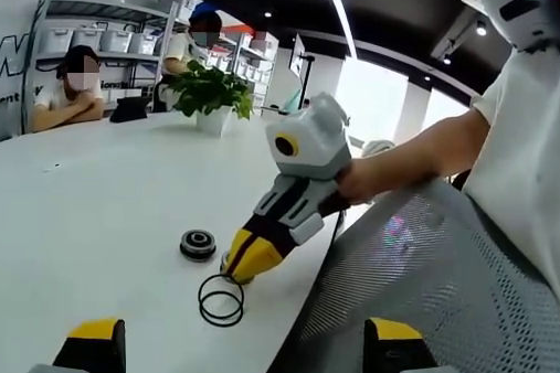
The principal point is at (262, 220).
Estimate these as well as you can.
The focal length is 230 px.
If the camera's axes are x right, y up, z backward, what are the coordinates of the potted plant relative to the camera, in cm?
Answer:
-16.9, 49.6, -80.0
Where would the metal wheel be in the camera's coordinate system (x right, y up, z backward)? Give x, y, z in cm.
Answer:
-6.3, -3.3, -26.8
